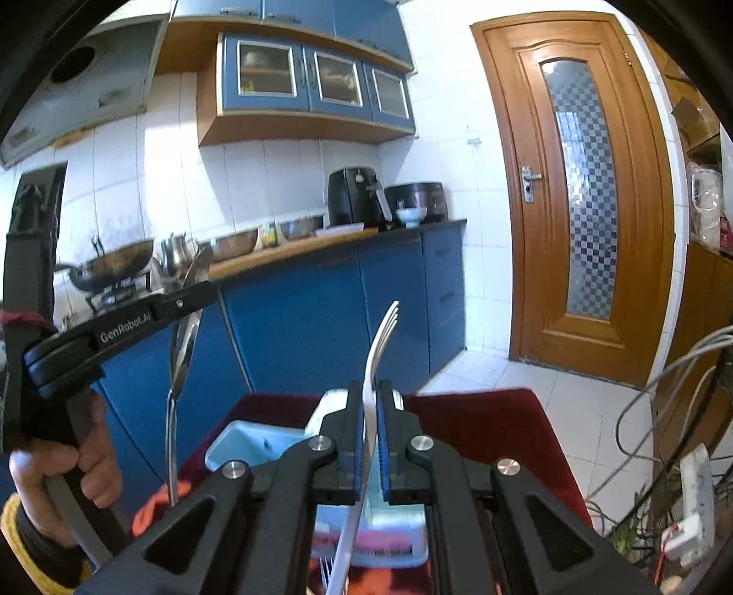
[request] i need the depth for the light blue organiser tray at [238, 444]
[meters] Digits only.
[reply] 0.236
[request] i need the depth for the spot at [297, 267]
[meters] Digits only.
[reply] 0.766
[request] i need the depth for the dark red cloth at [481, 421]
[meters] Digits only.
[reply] 0.386
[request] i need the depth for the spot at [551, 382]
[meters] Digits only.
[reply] 1.204
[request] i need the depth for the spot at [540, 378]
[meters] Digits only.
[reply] 1.262
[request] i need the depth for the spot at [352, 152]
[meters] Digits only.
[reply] 1.437
